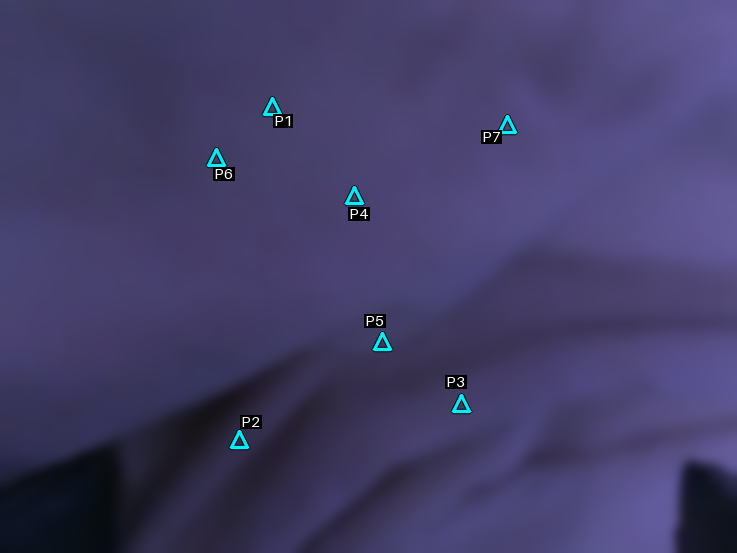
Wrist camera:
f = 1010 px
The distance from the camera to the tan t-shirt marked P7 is 17.2 cm.
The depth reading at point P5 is 17.6 cm.
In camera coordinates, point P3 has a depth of 18.2 cm.
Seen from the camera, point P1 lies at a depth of 16.1 cm.
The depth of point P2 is 16.9 cm.
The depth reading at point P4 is 16.7 cm.
